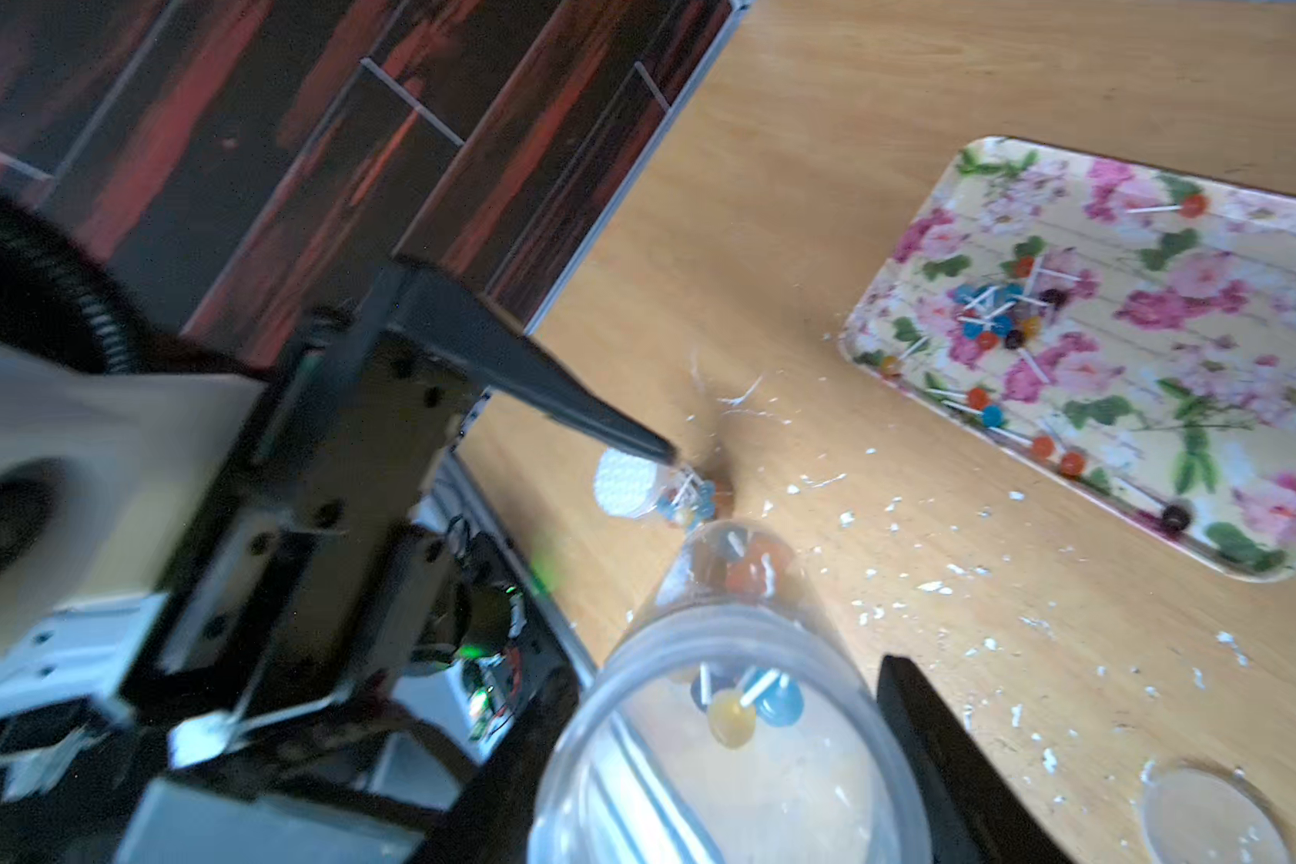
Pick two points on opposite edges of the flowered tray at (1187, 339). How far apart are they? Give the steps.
Actual span: about 21.4 cm
Opposite edges: (1064, 481), (1231, 185)
Span in the image = sqrt((1231 - 1064)^2 + (481 - 185)^2) = 340 px
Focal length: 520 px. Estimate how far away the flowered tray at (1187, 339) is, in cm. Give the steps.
Depth = focal length * actual span / span in the image = 520 * 21.4 / 340 = 32.7 cm
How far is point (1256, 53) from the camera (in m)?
0.365
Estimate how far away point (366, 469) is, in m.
0.137
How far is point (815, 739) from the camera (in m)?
0.083
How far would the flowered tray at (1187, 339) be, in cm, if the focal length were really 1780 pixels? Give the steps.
Depth = focal length * actual span / span in the image = 1780 * 21.4 / 340 = 112.0 cm
